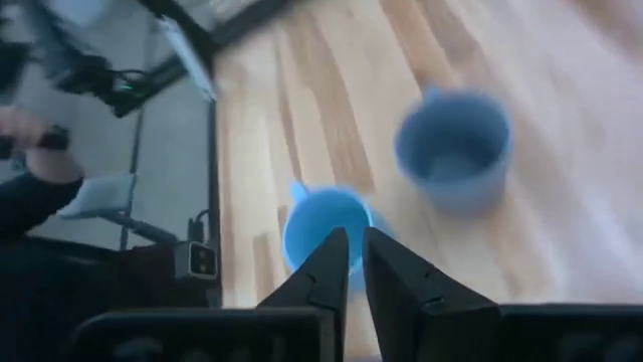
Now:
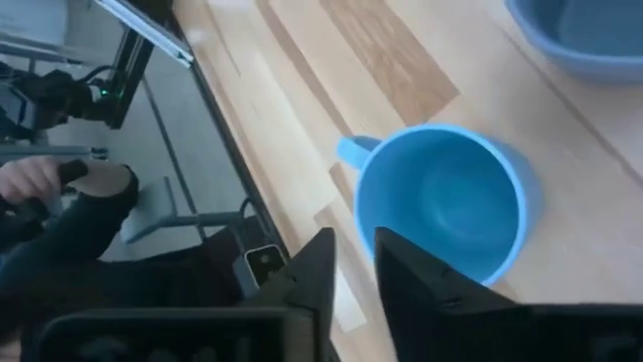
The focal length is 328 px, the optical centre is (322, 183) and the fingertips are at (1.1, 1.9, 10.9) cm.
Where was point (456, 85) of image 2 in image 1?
[374, 182]
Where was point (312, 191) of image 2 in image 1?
[260, 219]
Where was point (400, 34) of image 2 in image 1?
[355, 140]
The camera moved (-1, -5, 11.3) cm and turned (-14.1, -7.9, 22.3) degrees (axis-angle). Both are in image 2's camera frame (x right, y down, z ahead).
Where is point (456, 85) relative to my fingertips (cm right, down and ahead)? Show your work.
Same point in image 1: (374, 182)
Lens distortion: small
Corrected for the turn = (374, 182) rotated by (14.1, 7.9, -22.3) degrees = (403, 69)
Shift in x = 403 - 456 = -53 px
Pixels from centre = 403 - 322 = 81 px
Depth = (focal length * move right - pixels from centre * move ahead) / shift = (328 * (-1) - 81 * 11.3) / (-53) = (-328 - 915.3) / (-53) = -1243.3 / (-53) = 23.5 cm
Right of the camera = (x - centre x) * depth / focal length = (456 - 322) * 23.5 / 328 = 9.6 cm
Down from the camera = (y - centre y) * depth / focal length = (85 - 183) * 23.5 / 328 = -7.0 cm
From the fingertips = (right, down, depth) - fingertips = (9.6, -7.0, 23.5) - (1.1, 1.9, 10.9) = (8.5, -8.9, 12.6) cm
Between the fingers? no
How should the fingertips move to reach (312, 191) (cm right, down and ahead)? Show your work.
Same point in image 1: (260, 219)
Lens distortion: small
Corrected for the turn = (260, 219) rotated by (14.1, 7.9, -22.3) degrees = (308, 152)
Shift in y = 152 - 191 = -39 px
Pixels from centre = 152 - 183 = -31 px
Depth = (focal length * move down - pixels from centre * move ahead) / shift = (328 * (-5) - (-31) * 11.3) / (-39) = (-1640 - (-350.3)) / (-39) = -1289.7 / (-39) = 33.1 cm
Right of the camera = (x - centre x) * depth / focal length = (312 - 322) * 33.1 / 328 = -1.0 cm
Down from the camera = (y - centre y) * depth / focal length = (191 - 183) * 33.1 / 328 = 0.8 cm
From the fingertips = (right, down, depth) - fingertips = (-1.0, 0.8, 33.1) - (1.1, 1.9, 10.9) = (-2.1, -1.1, 22.2) cm
Between the fingers? no
